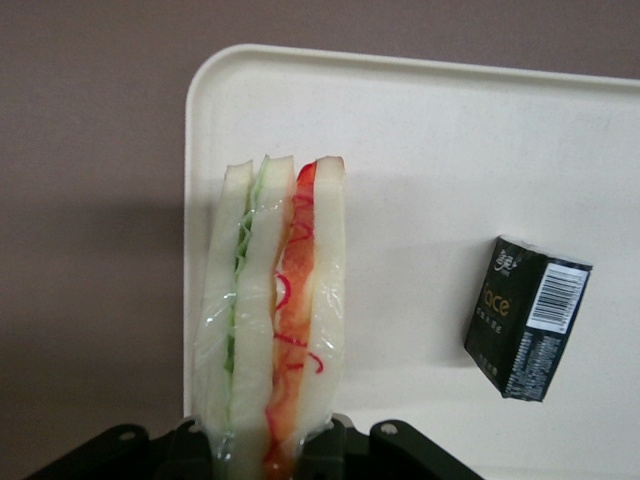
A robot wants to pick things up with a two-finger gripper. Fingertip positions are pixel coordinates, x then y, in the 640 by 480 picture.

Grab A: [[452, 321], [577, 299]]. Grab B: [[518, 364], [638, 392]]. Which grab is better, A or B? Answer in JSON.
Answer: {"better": "A", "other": "finger_hits_object"}

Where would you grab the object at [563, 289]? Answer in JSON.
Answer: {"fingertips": [[484, 381], [537, 233]]}

